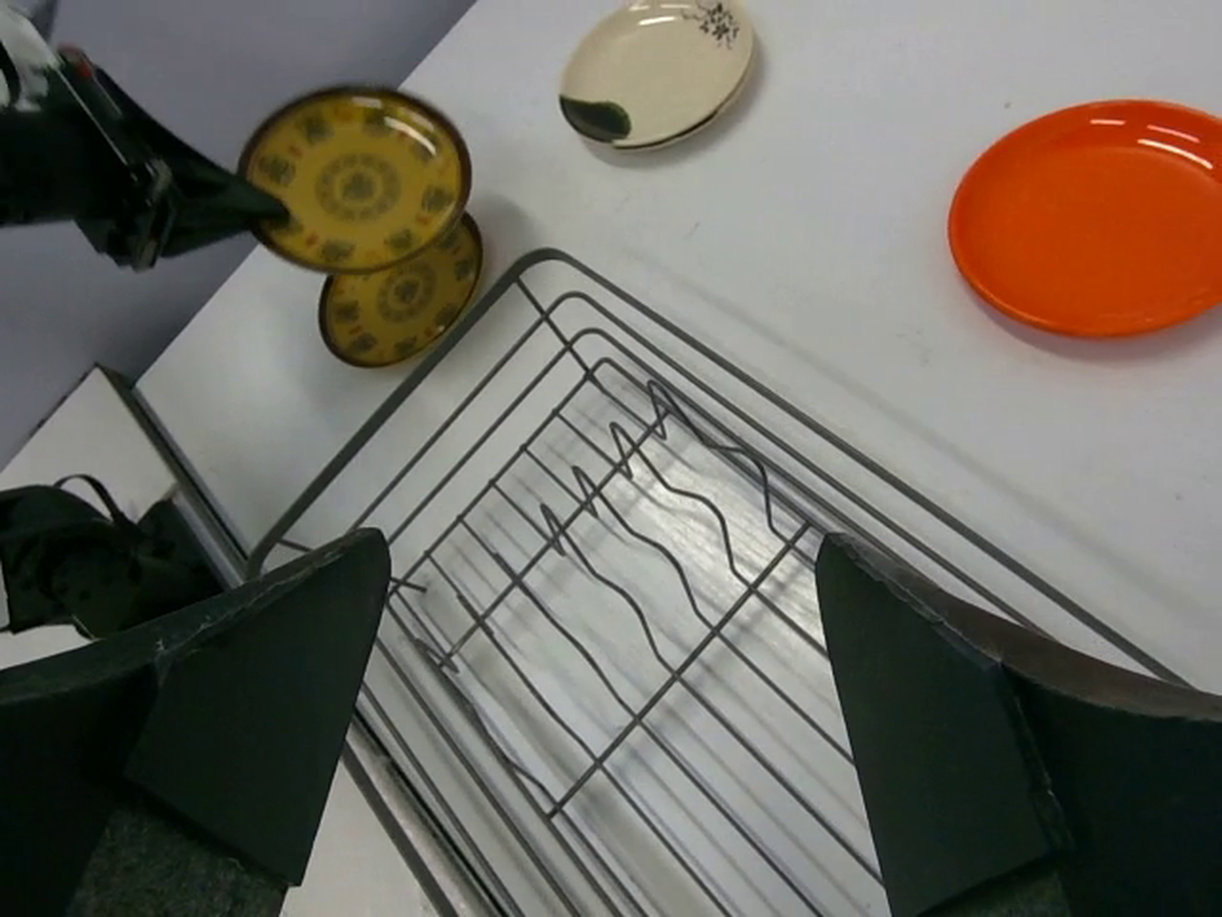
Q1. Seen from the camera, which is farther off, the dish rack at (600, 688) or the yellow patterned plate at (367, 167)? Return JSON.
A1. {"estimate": "yellow patterned plate"}

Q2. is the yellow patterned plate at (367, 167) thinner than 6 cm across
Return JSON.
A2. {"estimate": false}

